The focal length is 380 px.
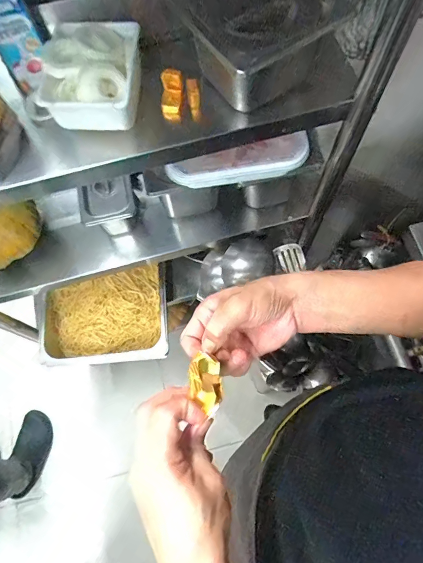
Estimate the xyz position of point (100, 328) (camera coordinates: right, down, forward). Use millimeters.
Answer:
(-300, 128, 1020)

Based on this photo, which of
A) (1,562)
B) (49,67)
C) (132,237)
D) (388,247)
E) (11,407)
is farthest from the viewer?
(11,407)

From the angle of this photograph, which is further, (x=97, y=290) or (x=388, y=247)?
(x=388, y=247)

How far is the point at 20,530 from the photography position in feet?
5.09

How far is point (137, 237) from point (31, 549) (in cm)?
154.0

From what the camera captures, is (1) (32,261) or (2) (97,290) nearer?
(1) (32,261)

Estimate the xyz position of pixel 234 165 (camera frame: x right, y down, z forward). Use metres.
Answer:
(0.037, -0.189, 0.611)

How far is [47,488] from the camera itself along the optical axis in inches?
73.33

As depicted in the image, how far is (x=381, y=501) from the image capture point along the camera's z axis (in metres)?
0.28

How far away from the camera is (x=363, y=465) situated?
0.32 meters

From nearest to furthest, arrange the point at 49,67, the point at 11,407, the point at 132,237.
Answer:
the point at 49,67, the point at 132,237, the point at 11,407

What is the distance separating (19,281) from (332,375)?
74.5 centimetres

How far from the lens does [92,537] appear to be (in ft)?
5.83

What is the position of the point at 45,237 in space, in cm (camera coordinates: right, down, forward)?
(-37.7, -10.1, 85.6)

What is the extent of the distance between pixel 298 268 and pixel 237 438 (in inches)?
31.15

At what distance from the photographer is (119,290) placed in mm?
1027

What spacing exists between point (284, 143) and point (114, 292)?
2.016ft

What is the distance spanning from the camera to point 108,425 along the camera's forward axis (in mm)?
2054

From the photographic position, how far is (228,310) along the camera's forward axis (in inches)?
13.80

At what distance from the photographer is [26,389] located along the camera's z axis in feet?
6.11

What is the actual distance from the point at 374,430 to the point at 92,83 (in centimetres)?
48.7

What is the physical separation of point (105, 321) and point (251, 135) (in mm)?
668

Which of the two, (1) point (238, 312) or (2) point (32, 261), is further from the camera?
(2) point (32, 261)
